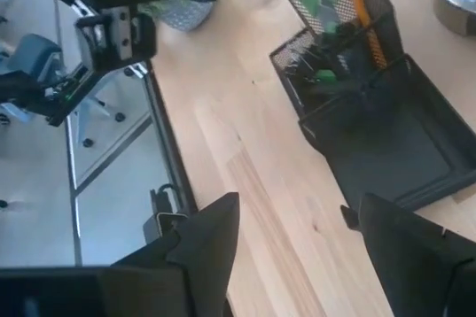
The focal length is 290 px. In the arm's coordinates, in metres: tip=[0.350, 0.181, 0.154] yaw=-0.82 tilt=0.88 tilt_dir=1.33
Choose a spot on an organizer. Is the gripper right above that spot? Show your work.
Organizer: at (396, 131)
Going straight down, the gripper lands at: (399, 234)
Gap right in the picture ≈ 0.009 m
Gap up in the picture ≈ 0.090 m
Picture right, in the arm's axes = (cos(yaw), sin(yaw)) = (cos(-0.82), sin(-0.82)) = (0.682, -0.731)
Picture up, in the arm's axes = (-sin(yaw), cos(yaw)) = (0.731, 0.682)
Move = gap right * picture right + gap up * picture up = 0.009 * (0.682, -0.731) + 0.090 * (0.731, 0.682) = (0.072, 0.055) m
Target = tip + move = (0.350, 0.181) + (0.072, 0.055) = (0.422, 0.236) m
Length of the move = sqrt(0.072^2 + 0.055^2) = 0.091 m
Lined up (within 0.02 m)? 0.091 >= 0.02, so no
